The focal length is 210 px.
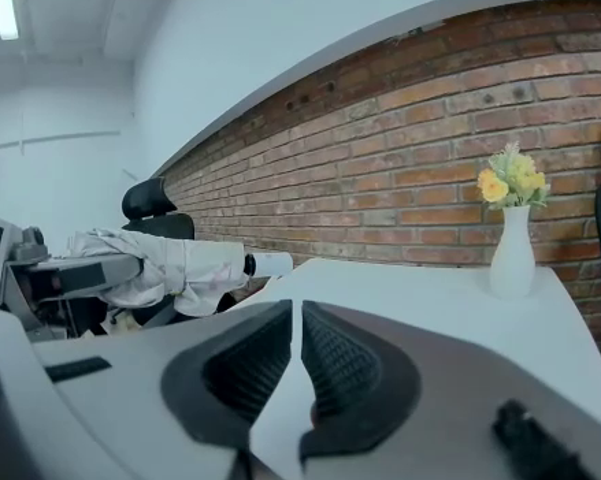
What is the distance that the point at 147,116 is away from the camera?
157.1 cm

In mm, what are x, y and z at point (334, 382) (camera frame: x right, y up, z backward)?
(16, -66, -89)

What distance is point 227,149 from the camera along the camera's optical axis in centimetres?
105.9

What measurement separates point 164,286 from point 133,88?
3358 mm

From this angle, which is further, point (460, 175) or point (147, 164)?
point (147, 164)

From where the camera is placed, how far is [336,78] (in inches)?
22.20

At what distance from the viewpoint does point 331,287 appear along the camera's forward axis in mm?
628

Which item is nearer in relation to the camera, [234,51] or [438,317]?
[438,317]

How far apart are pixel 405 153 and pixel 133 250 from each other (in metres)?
0.65

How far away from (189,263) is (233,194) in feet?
3.33

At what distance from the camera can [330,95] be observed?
60.0 cm

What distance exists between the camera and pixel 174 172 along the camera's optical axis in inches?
66.68

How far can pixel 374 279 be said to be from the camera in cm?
62.0

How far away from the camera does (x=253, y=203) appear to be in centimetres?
104.2

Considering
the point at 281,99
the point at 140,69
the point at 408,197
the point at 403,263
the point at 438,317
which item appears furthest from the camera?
the point at 140,69

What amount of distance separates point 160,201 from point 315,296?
2.592 feet

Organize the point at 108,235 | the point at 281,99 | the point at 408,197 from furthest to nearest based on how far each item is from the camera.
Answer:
the point at 281,99, the point at 408,197, the point at 108,235

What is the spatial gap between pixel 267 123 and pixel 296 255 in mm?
613

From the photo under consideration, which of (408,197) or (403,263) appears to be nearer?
(408,197)

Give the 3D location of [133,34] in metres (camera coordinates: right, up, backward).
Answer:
(-1.990, 2.284, -1.256)

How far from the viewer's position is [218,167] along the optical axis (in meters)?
1.17

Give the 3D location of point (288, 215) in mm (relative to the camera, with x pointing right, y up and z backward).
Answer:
(-54, 108, -911)

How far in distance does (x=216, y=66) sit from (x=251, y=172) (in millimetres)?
558
